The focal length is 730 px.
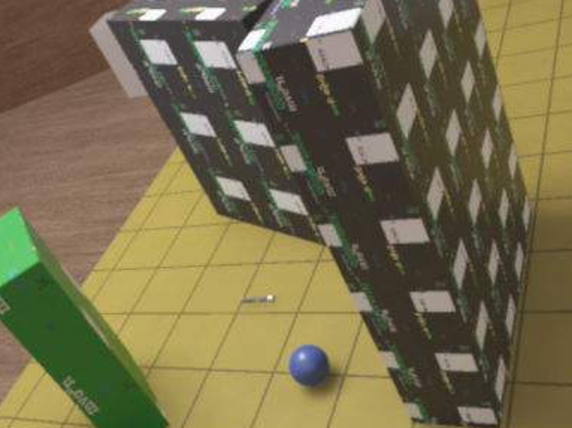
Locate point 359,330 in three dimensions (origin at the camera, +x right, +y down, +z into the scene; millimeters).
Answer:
(55, 88, 554)

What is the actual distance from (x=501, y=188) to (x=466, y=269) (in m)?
0.106

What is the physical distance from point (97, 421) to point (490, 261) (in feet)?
0.964

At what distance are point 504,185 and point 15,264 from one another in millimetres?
326

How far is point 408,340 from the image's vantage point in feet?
1.368

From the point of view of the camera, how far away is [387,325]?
1.358 feet

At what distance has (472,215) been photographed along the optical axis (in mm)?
428

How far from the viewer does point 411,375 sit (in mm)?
439

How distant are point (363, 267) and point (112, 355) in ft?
0.697

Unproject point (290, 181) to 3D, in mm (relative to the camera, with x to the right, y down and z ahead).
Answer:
(4, -27, 606)

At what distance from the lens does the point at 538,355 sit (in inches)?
18.80

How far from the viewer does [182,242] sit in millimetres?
737

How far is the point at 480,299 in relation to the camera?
429 millimetres

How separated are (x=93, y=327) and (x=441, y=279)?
0.244m

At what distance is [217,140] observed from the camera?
2.101 ft

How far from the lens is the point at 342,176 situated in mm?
347

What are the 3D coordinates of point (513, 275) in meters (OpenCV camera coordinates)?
(0.156, 0.042, 0.506)
